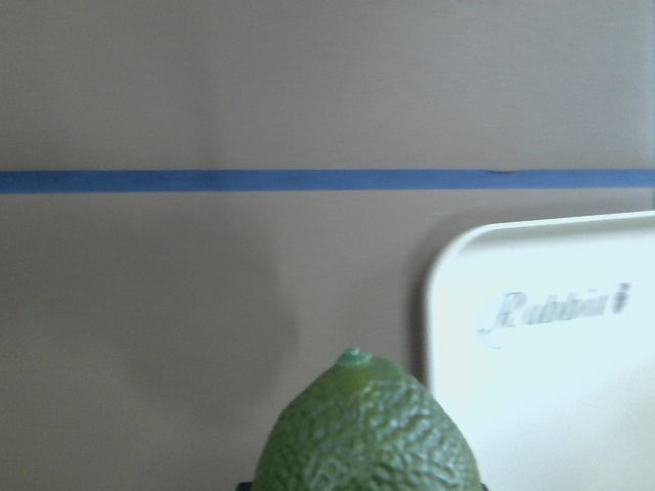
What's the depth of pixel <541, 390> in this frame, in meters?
Relative to the camera, pixel <541, 390> sits at a depth of 0.247 meters.
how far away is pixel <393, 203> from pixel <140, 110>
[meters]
The segment joining pixel <140, 110> and pixel <393, 203> has a length of 0.123 meters.
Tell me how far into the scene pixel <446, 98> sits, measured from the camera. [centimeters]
Measured from the camera, pixel <446, 98> is 23.6 centimeters away.
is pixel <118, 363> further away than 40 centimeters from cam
no
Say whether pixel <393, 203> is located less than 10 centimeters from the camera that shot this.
no
